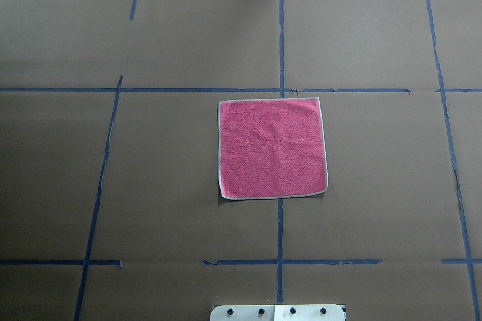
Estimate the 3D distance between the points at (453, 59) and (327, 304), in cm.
66.5
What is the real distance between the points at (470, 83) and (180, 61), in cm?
73.2
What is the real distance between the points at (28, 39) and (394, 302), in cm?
108.1
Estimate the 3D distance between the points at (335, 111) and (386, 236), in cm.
30.6
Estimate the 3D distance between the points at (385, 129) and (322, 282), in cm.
37.2
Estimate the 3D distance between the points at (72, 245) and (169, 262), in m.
0.21
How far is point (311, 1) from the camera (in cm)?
99.0
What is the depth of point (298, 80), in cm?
91.0
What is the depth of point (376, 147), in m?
0.85
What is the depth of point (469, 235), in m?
0.78
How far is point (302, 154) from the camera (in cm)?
83.6
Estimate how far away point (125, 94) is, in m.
0.89
